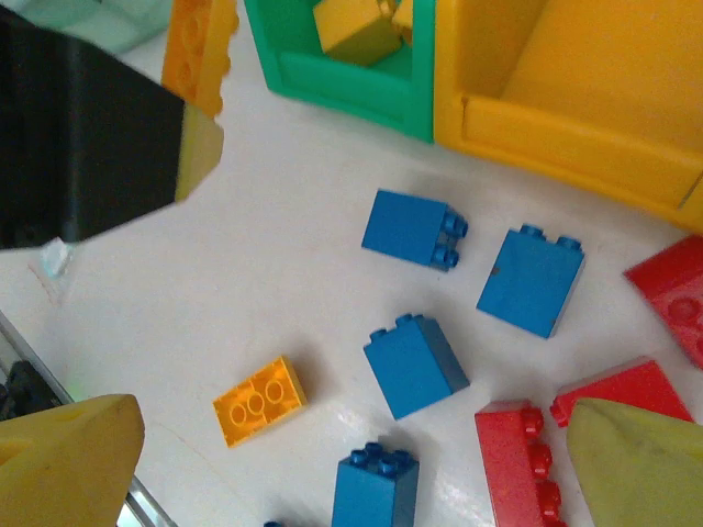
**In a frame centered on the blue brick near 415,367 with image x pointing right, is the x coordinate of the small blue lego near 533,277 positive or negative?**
positive

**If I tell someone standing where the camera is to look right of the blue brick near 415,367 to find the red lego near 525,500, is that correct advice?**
yes

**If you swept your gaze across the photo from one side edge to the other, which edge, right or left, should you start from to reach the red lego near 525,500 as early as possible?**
right

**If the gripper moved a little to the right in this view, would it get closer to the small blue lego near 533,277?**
yes

